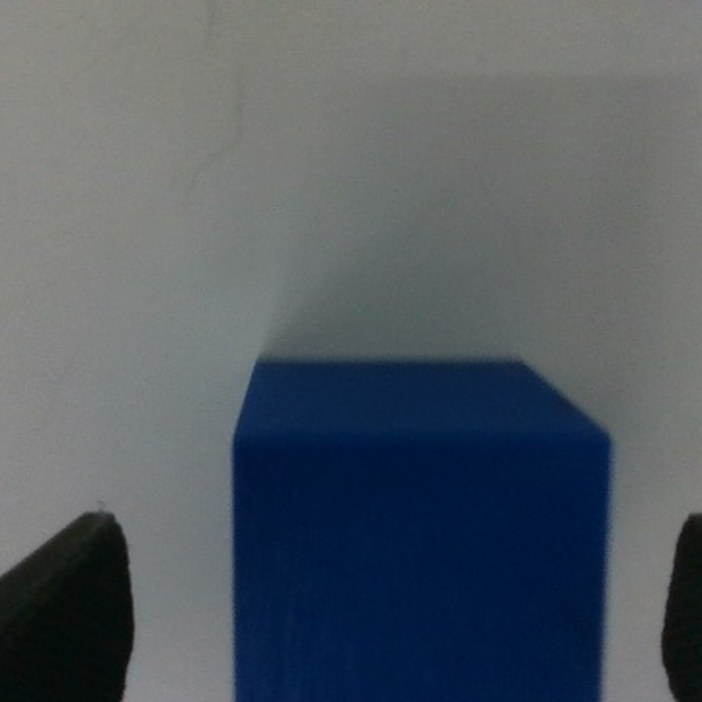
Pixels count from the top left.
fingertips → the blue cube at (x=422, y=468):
1.9 cm
